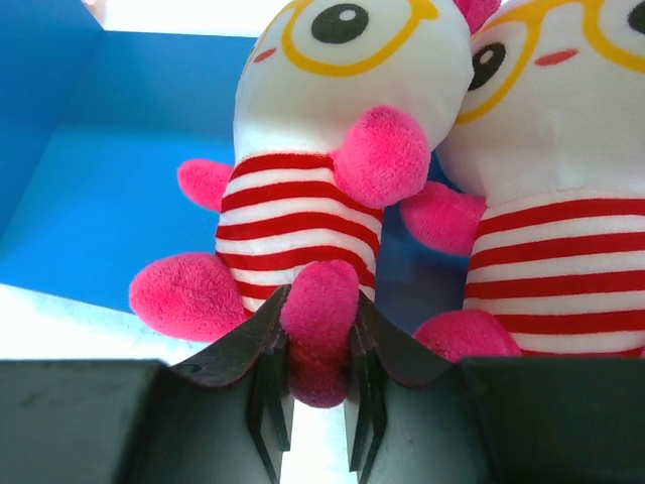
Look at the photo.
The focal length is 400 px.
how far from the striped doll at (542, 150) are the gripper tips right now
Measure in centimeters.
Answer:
9.7 centimeters.
